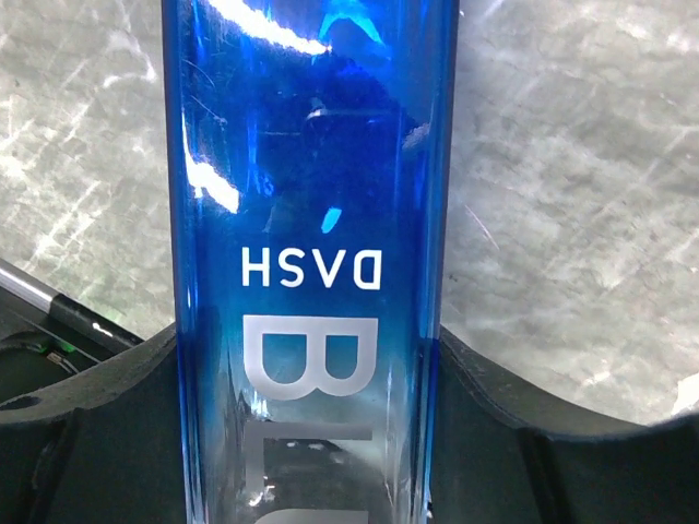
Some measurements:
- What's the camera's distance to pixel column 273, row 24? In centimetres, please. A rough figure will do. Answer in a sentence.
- The camera is separated from pixel column 273, row 24 by 9 cm.
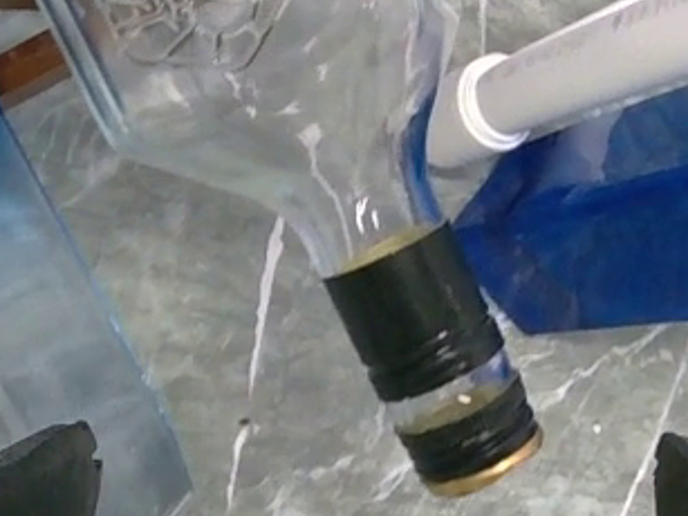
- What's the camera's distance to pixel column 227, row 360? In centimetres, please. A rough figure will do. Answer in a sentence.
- The camera is separated from pixel column 227, row 360 by 34 cm.
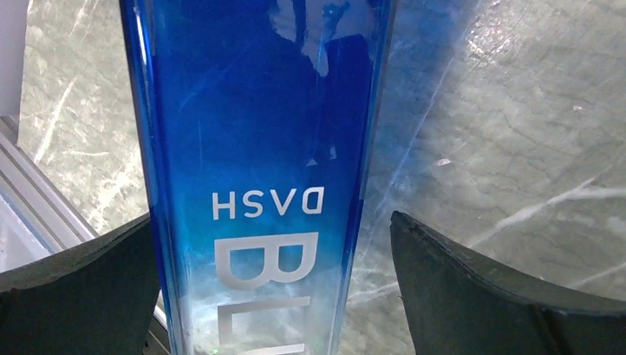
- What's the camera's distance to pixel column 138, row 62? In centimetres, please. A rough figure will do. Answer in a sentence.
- The camera is separated from pixel column 138, row 62 by 8 cm.
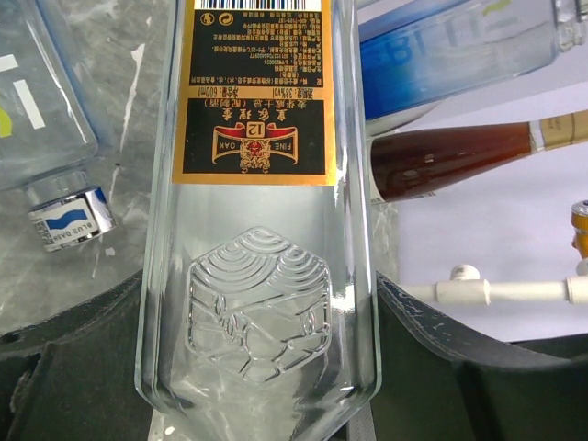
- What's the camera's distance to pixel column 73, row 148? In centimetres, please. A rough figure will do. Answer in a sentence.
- The camera is separated from pixel column 73, row 148 by 16 cm.
